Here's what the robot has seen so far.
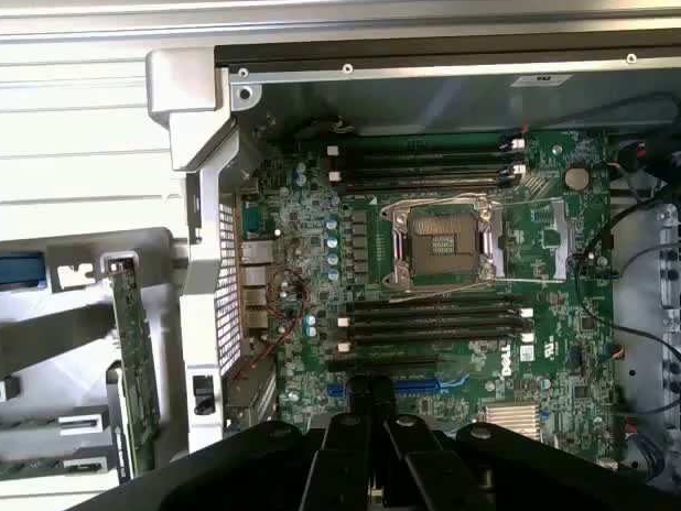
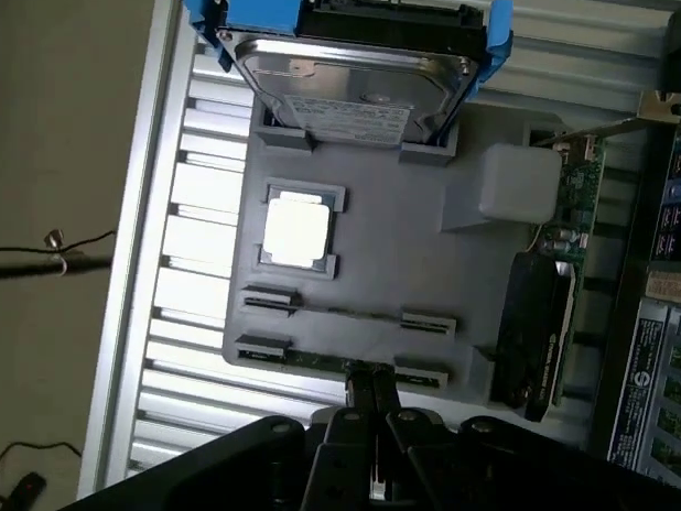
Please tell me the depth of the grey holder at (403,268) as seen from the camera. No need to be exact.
0.30 m or so.
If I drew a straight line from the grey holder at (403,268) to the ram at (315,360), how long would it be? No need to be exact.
The distance is about 0.09 m.
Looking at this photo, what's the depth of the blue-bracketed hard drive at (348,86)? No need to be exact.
I'd say 0.19 m.
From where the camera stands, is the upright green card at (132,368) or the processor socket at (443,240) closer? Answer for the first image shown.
The nearer one is the upright green card.
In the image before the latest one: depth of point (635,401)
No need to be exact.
Estimated at 0.36 m.
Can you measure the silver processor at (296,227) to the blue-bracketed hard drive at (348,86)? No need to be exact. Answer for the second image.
Roughly 0.12 m in a straight line.
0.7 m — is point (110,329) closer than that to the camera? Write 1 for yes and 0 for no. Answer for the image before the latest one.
1
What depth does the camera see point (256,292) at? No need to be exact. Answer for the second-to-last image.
Close to 0.34 m.
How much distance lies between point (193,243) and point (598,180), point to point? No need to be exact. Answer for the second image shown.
It's about 0.26 m.
